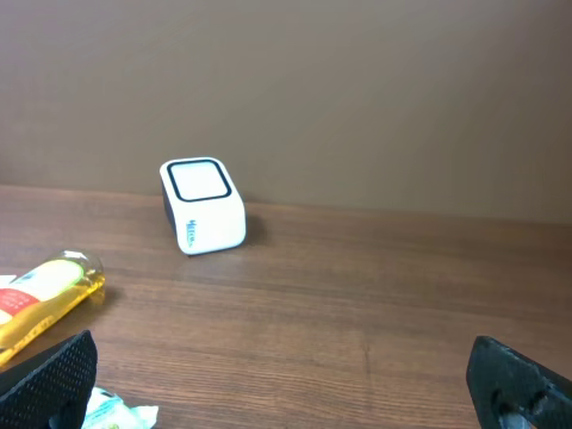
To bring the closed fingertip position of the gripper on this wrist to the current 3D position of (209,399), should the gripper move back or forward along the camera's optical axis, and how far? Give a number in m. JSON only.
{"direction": "forward", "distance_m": 0.202}

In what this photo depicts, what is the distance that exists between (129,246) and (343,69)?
1.228ft

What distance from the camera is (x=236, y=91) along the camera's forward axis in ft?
1.84

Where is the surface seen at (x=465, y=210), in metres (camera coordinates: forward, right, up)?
(0.619, 0.287, 0.007)

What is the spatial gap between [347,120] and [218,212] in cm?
23.9

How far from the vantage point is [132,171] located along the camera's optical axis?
62.7cm

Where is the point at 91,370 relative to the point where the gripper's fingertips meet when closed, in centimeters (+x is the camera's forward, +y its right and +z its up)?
(-0.2, -4.6, -0.3)

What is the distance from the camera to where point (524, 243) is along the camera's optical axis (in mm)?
552

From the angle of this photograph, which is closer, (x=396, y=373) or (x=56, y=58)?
(x=396, y=373)

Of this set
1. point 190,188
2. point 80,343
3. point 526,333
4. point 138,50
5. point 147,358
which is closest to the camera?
point 80,343

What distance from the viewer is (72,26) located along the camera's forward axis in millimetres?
534

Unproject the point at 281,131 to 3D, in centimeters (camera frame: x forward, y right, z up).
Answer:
(58.3, -0.6, 12.5)

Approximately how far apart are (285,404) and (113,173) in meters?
0.49

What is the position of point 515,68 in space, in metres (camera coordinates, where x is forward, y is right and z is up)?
(0.523, 0.312, 0.199)

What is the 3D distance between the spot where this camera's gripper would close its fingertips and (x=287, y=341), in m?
0.28

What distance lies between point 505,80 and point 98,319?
0.58 m

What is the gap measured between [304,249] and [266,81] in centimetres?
24.6

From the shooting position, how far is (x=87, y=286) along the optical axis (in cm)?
37.2

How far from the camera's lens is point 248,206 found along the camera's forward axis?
0.62 meters

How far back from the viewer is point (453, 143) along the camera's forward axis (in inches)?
22.55

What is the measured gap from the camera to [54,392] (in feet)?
0.26

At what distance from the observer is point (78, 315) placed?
1.219 ft

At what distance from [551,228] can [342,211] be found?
0.33 metres

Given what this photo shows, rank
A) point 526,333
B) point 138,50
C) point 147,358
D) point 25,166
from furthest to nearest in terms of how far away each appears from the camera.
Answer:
1. point 25,166
2. point 138,50
3. point 526,333
4. point 147,358

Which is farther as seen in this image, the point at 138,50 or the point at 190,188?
the point at 138,50

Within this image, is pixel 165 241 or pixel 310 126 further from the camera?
pixel 310 126

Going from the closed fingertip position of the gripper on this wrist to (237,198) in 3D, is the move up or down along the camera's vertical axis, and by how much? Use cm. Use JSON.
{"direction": "up", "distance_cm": 5.5}
